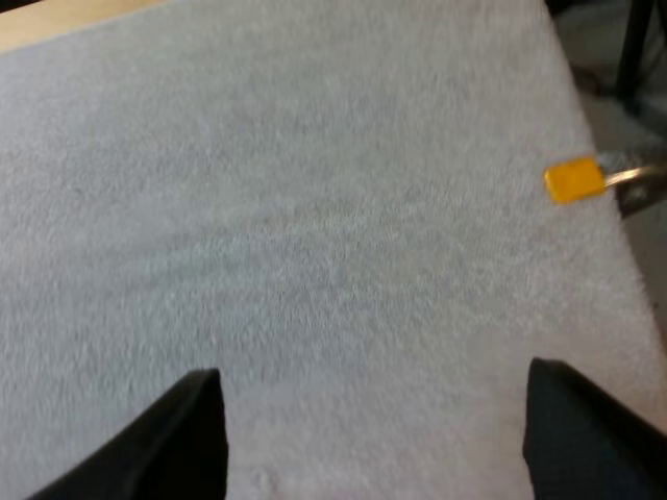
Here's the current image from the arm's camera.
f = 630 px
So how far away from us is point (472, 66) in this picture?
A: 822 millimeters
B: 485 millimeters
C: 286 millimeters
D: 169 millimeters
B
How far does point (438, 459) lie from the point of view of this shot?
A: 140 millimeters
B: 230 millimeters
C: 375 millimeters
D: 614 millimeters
C
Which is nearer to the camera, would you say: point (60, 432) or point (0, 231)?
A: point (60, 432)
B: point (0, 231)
A
